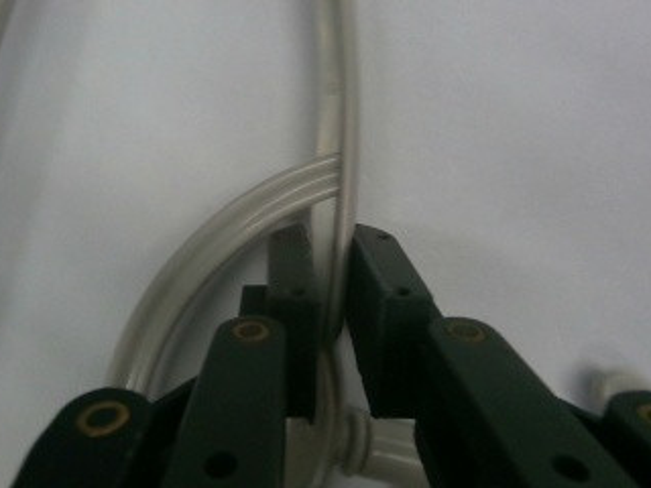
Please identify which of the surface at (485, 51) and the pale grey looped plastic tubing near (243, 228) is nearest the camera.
the pale grey looped plastic tubing near (243, 228)
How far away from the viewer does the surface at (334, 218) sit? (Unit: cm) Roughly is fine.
9cm
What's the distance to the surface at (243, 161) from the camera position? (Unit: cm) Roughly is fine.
11cm
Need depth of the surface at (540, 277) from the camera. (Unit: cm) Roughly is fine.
11cm
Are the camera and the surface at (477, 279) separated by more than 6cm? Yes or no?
yes
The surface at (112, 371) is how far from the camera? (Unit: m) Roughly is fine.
0.09m
